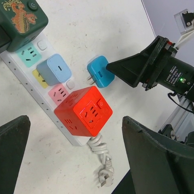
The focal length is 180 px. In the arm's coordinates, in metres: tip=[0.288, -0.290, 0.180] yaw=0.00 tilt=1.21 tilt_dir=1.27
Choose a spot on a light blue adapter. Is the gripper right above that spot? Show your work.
Light blue adapter: at (54, 70)
Going straight down, the gripper lands at: (13, 127)
Offset right in the image ~ 0.028 m
Offset up in the image ~ 0.080 m
Image right, in the arm's axes = (cos(yaw), sin(yaw)) = (cos(0.00), sin(0.00)) = (1.000, 0.000)
Image up, in the arm's axes = (-sin(yaw), cos(yaw)) = (0.000, 1.000)
Move = offset right * image right + offset up * image up = 0.028 * (1.000, 0.000) + 0.080 * (0.000, 1.000) = (0.028, 0.080) m
Goal = tip + move = (0.288, -0.290) + (0.028, 0.080) = (0.316, -0.210) m
Distance to move = sqrt(0.028**2 + 0.080**2) = 0.085 m
Lined up (within 0.02 m)? 0.085 >= 0.02, so no
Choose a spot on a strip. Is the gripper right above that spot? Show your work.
Strip: at (32, 86)
Going straight down, the gripper lands at: (13, 127)
Offset right in the image ~ 0.015 m
Offset up in the image ~ 0.064 m
Image right, in the arm's axes = (cos(yaw), sin(yaw)) = (cos(0.00), sin(0.00)) = (1.000, 0.000)
Image up, in the arm's axes = (-sin(yaw), cos(yaw)) = (0.000, 1.000)
Move = offset right * image right + offset up * image up = 0.015 * (1.000, 0.000) + 0.064 * (0.000, 1.000) = (0.015, 0.064) m
Goal = tip + move = (0.288, -0.290) + (0.015, 0.064) = (0.303, -0.226) m
Distance to move = sqrt(0.015**2 + 0.064**2) = 0.066 m
Lined up (within 0.02 m)? 0.066 >= 0.02, so no
